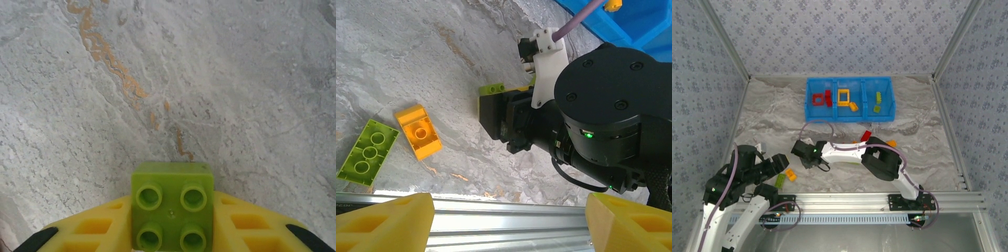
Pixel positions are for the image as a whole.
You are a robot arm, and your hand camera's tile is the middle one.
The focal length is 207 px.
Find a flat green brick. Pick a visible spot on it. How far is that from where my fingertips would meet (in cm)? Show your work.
Where the fingertips would meet: at (509, 204), depth: about 9.3 cm
Flat green brick: at (367, 152), depth: about 21.1 cm
Ahead = object depth - fingertip depth = 21.1 - 9.3 = 11.8 cm
Right of the fingertips: about -14.5 cm
Down from the fingertips: about -0.8 cm
Straight-line distance = sqrt(ahead^2 + right^2 + down^2) = sqrt(11.8^2 + (-14.5)^2 + (-0.8)^2) = 18.7 cm
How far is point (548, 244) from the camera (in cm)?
38.9
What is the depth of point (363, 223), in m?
0.07
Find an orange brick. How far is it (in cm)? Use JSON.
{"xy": [418, 131], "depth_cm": 23.8}
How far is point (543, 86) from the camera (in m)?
0.21
